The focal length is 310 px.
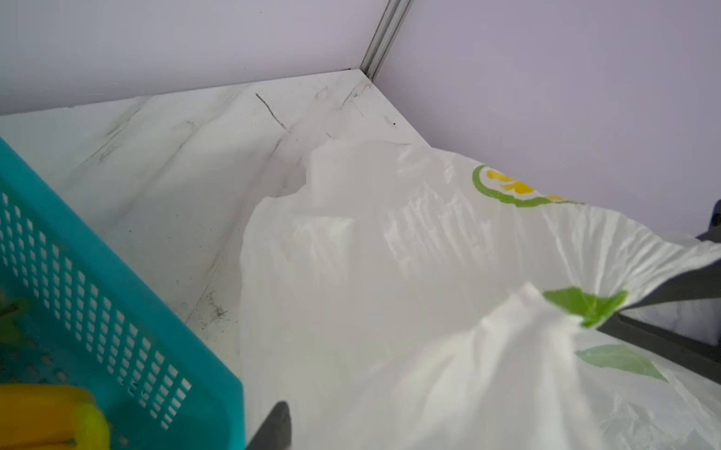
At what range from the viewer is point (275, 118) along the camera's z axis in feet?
1.541

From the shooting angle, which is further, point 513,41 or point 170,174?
point 513,41

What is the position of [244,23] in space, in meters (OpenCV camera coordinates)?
(-0.156, -0.253, 0.437)

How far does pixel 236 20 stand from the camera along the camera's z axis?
1.402 ft

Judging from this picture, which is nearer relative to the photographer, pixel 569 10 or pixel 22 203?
pixel 22 203

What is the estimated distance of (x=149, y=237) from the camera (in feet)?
0.972

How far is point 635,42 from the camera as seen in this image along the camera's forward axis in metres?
0.457

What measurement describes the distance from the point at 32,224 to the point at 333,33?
528 mm

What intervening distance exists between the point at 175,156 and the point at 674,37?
2.143 feet

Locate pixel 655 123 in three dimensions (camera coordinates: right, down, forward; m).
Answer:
(0.436, -0.139, 0.474)

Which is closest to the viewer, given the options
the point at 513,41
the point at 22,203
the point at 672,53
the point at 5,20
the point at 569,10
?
the point at 22,203

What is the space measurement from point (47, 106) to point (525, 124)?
0.676 metres

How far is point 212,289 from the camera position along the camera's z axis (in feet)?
0.973

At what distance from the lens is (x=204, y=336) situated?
0.889 feet

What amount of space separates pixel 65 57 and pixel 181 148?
0.125 meters

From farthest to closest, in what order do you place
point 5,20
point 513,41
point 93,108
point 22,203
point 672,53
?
1. point 513,41
2. point 672,53
3. point 93,108
4. point 5,20
5. point 22,203

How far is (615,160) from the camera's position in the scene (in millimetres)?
518

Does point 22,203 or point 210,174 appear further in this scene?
point 210,174

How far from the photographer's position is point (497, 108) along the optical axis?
59.7 centimetres

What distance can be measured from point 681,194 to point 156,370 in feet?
2.270

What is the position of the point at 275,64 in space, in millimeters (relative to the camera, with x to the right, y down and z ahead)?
(-139, -243, 529)

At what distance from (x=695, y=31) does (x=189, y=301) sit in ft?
2.216

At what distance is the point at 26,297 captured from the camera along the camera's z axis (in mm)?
220
